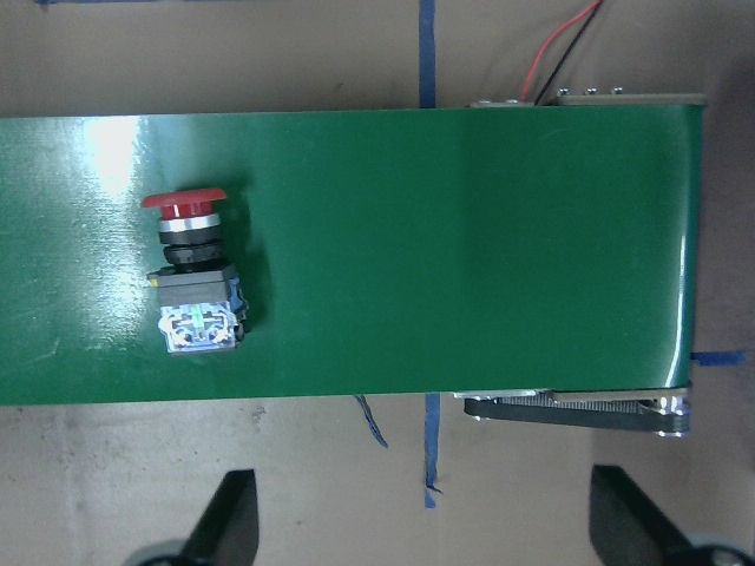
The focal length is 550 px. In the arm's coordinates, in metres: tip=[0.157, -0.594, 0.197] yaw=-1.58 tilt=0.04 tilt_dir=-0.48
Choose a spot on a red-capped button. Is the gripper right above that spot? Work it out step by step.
Red-capped button: at (182, 203)
Where the gripper would land: (398, 370)
Error right in the image ~ -0.104 m
Error up in the image ~ 0.090 m
Image right, in the arm's axes = (cos(yaw), sin(yaw)) = (cos(-1.58), sin(-1.58)) = (-0.009, -1.000)
Image up, in the arm's axes = (-sin(yaw), cos(yaw)) = (1.000, -0.009)
Move = error right * image right + error up * image up = -0.104 * (-0.009, -1.000) + 0.090 * (1.000, -0.009) = (0.091, 0.103) m
New position = tip + move = (0.157, -0.594) + (0.091, 0.103) = (0.248, -0.491) m
Distance to move = sqrt(0.091**2 + 0.103**2) = 0.137 m
Lined up (within 0.02 m)? 0.137 >= 0.02, so no
